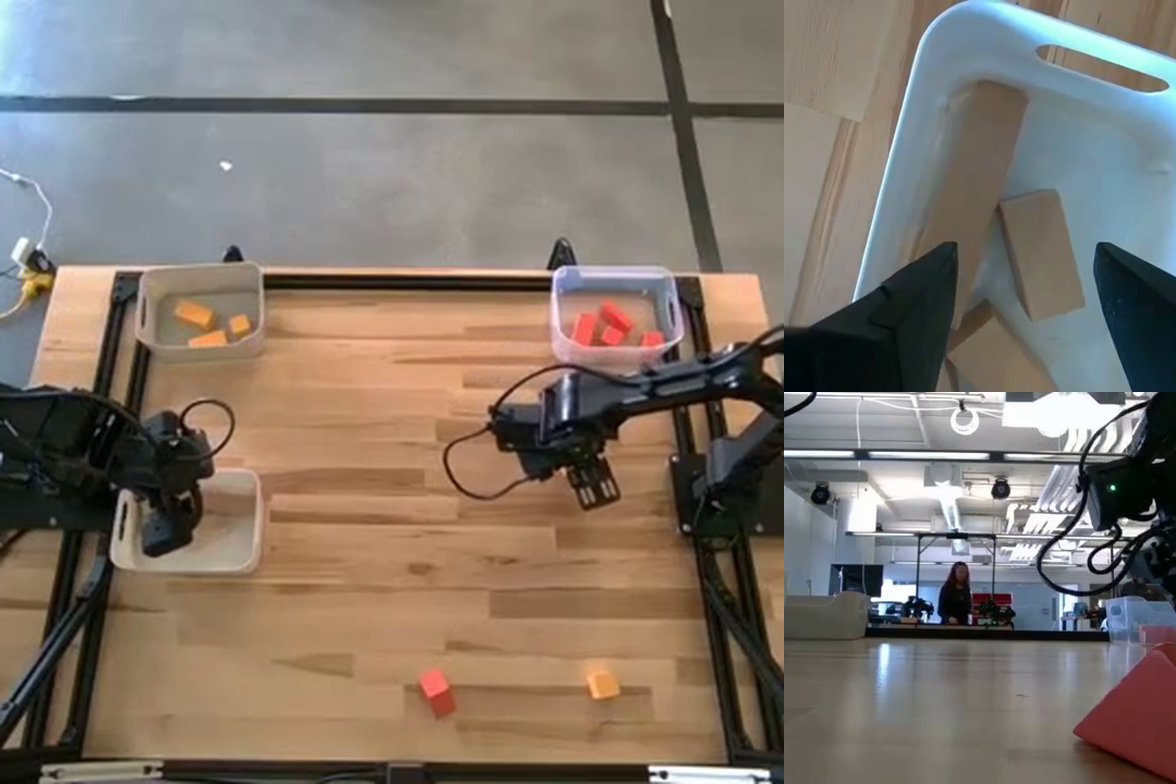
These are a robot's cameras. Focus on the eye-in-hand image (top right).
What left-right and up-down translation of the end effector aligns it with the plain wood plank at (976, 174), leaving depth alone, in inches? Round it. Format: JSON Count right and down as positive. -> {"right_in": -1, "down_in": 0}
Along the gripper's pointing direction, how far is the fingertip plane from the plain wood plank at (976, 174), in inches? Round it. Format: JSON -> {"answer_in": 3}
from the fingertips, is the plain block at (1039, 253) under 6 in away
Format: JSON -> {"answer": true}
